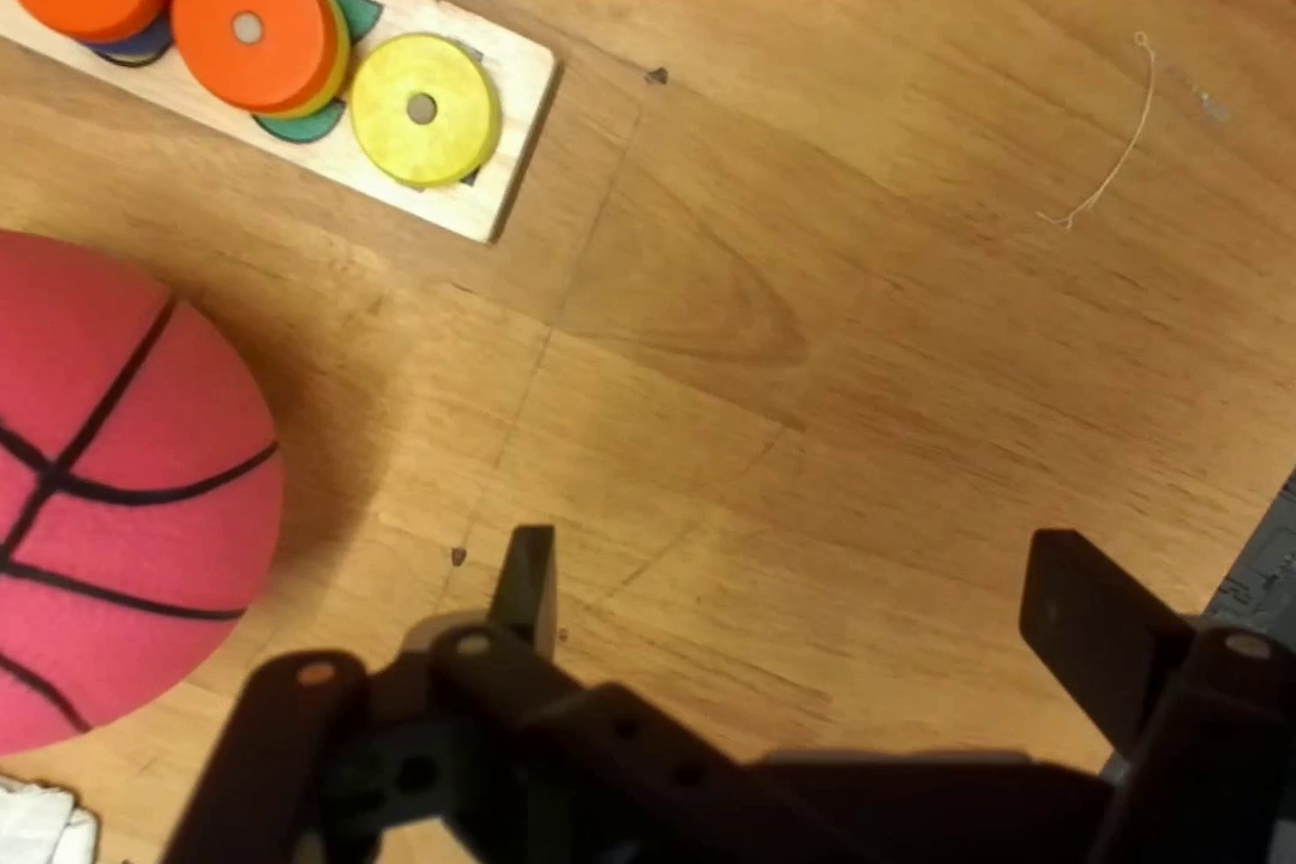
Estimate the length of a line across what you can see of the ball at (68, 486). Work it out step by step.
Actual span ≈ 10.5 cm
Edge pixels: (68, 242), (68, 738)
Apparent span = 738 − 242 = 496 px
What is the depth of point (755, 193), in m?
0.25
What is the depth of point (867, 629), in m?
0.28
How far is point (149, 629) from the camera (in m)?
0.18
